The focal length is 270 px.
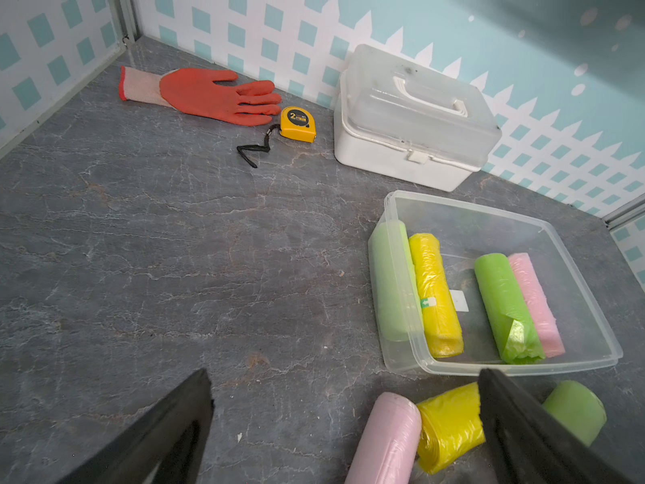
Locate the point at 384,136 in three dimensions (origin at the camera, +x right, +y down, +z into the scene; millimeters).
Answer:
(98, -153, 409)

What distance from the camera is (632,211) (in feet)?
2.121

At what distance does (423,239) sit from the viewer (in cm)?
35.7

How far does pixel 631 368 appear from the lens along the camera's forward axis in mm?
427

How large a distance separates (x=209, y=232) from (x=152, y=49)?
0.351 metres

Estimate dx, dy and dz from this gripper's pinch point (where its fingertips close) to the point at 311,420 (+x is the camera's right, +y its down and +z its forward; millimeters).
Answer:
(-17, 114, 172)

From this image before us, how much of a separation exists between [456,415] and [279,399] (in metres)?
0.175

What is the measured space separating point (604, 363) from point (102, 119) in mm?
678

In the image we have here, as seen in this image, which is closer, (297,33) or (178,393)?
(178,393)

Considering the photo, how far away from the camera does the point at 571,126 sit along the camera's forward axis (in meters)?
0.532

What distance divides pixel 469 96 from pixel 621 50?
0.274 meters

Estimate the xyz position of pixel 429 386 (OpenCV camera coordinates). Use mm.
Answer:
(128, 160, 317)

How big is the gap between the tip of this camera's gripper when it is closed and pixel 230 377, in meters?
0.209

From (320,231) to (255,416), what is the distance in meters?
0.214

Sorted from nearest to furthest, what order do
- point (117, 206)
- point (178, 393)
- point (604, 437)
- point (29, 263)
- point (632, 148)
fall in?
point (178, 393)
point (29, 263)
point (117, 206)
point (604, 437)
point (632, 148)

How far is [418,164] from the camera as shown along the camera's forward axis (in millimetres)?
449

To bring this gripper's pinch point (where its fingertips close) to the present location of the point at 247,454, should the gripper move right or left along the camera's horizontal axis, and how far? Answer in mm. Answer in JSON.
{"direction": "left", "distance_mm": 71}

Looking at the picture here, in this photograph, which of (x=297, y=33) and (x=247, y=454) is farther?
(x=297, y=33)

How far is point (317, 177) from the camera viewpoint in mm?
431

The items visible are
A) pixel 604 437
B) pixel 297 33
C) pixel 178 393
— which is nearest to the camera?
pixel 178 393

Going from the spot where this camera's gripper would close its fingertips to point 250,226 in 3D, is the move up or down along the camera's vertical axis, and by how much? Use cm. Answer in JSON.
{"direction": "up", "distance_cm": 6.8}

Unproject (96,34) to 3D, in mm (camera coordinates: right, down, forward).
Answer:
(-365, -316, 459)

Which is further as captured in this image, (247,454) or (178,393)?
(247,454)

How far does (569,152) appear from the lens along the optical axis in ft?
1.881

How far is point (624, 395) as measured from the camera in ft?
1.289

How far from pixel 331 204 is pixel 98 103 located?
0.338 m

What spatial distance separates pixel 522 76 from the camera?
47.7 cm
